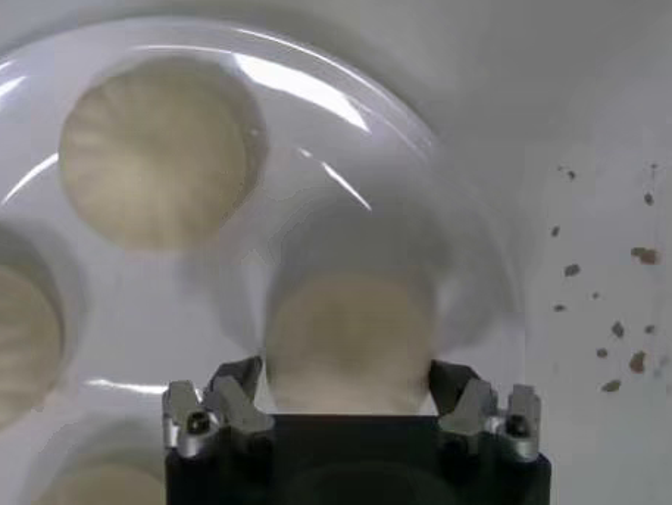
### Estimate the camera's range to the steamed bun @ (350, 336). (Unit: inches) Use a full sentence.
The steamed bun @ (350, 336) has a depth from the camera of 8.9 in.

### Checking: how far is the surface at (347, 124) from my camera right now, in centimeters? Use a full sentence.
The camera is separated from the surface at (347, 124) by 22.8 cm.

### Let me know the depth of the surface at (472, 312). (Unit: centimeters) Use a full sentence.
In camera coordinates, the surface at (472, 312) has a depth of 23.7 cm.

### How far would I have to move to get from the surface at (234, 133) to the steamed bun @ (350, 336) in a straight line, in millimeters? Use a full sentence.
The steamed bun @ (350, 336) lies at a distance from the surface at (234, 133) of about 106 mm.

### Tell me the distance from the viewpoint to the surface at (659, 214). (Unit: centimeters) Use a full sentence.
The surface at (659, 214) appears at a camera distance of 26.2 cm.

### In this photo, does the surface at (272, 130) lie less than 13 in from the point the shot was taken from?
Yes.

